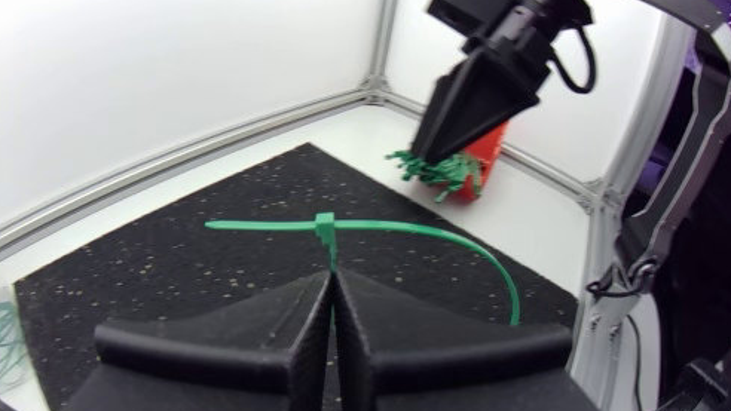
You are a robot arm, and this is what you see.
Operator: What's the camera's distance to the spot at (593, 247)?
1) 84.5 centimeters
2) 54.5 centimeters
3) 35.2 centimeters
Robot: 2
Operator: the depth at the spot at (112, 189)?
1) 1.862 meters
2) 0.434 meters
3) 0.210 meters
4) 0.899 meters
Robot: 2
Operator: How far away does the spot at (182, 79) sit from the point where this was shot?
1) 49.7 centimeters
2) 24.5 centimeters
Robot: 1
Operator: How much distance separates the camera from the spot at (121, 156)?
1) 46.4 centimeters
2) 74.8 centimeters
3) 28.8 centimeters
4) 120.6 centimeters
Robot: 1
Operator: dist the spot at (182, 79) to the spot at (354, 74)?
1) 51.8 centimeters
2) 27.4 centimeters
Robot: 1
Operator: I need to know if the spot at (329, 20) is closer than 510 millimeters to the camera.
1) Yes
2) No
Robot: 2
